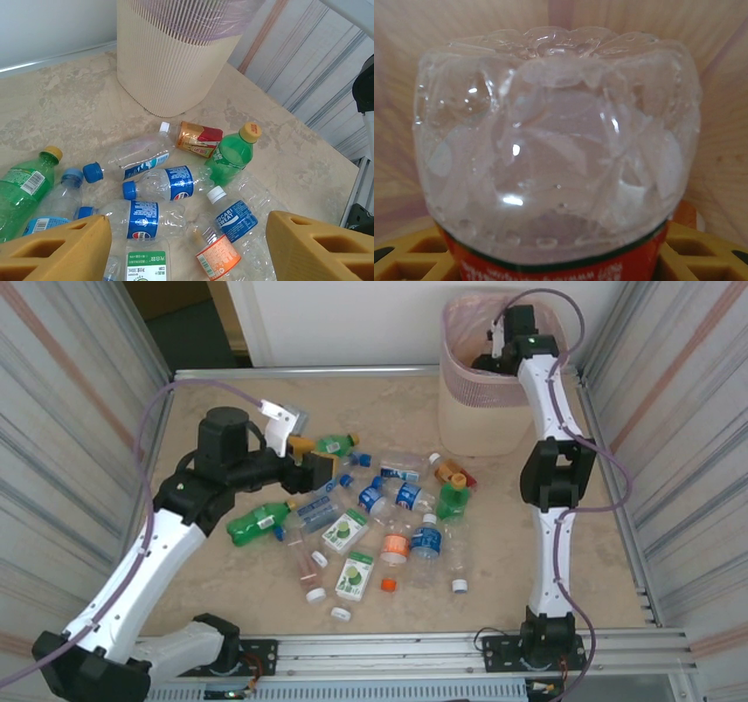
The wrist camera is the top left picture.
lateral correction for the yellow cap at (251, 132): right
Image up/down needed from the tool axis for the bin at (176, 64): up
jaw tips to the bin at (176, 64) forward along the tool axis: 35.7cm
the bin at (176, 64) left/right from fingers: left by 1.9cm
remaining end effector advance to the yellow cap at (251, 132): 24.8cm
